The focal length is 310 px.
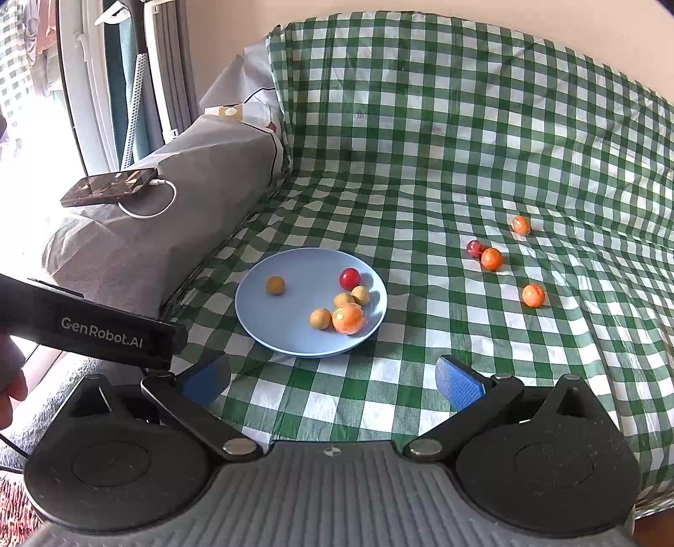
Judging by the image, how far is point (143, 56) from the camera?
54.0cm

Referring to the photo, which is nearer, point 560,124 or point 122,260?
point 122,260

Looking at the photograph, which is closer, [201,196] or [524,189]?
[201,196]

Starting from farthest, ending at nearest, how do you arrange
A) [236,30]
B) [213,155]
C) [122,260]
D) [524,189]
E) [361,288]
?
1. [236,30]
2. [524,189]
3. [213,155]
4. [361,288]
5. [122,260]

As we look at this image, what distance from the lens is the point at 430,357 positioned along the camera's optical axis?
0.352 m

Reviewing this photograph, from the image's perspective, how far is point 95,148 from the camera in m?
0.815

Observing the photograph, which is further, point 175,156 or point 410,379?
point 175,156

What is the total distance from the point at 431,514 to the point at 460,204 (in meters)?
0.670

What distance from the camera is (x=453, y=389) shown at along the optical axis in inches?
4.44

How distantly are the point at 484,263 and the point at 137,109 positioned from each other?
0.878 m

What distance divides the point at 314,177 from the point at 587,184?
681 millimetres

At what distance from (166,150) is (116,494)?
1.860 ft

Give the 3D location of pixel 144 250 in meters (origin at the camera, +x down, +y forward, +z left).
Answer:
(-0.039, 0.335, 0.232)

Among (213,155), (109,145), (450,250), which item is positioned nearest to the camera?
(213,155)

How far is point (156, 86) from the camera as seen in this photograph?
64.9 cm

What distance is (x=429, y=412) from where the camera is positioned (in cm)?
30.2

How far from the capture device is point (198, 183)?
43.2cm

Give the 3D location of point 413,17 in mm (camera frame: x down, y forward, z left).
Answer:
(-604, 511, -181)

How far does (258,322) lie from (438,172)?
53.4 cm

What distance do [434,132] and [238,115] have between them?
1.497 ft

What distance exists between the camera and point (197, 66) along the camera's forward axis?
2.741 ft

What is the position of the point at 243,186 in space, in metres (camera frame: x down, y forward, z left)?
(-0.173, 0.536, 0.164)

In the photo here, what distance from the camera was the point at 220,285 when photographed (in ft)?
1.442
